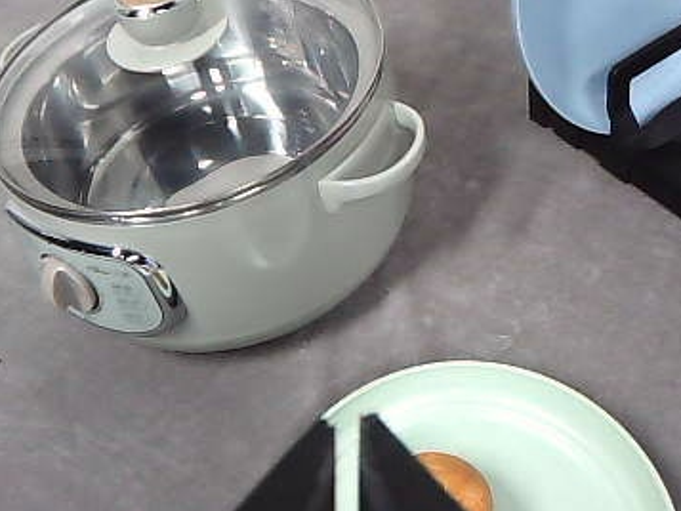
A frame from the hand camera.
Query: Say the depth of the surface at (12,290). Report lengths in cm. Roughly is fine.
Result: 60 cm.
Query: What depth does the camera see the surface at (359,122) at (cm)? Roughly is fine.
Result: 46 cm.
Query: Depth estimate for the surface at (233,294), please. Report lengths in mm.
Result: 467 mm.
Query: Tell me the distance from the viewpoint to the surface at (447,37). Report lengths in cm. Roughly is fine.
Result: 71 cm.
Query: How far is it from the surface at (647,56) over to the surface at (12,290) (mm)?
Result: 452 mm.
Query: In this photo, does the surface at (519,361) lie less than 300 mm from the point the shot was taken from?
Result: No.
